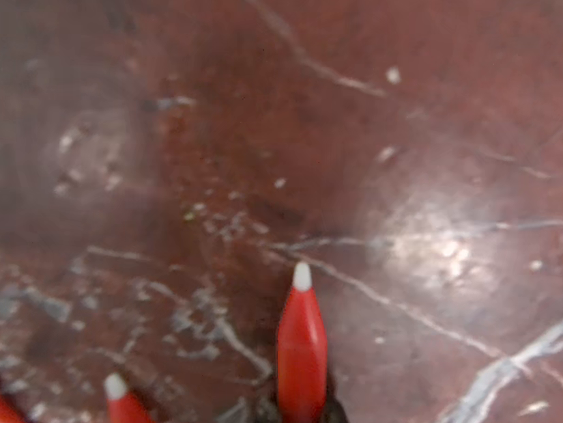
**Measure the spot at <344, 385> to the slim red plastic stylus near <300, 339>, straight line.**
1.8 centimetres

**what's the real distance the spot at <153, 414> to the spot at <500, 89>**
8.6 centimetres

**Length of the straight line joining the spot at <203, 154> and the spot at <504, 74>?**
4.8 centimetres

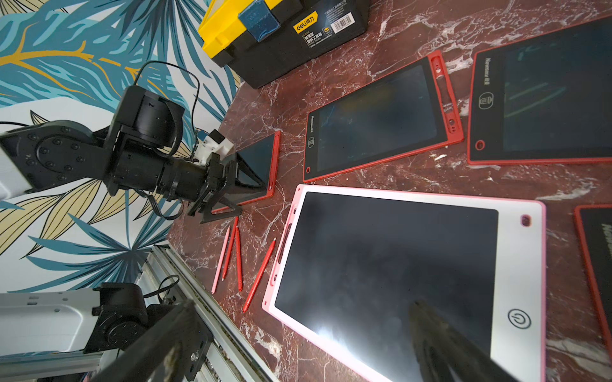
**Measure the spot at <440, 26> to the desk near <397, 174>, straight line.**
22.6 centimetres

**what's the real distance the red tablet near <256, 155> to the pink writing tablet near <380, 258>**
33.4 centimetres

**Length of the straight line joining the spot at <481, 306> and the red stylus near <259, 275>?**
27.7 centimetres

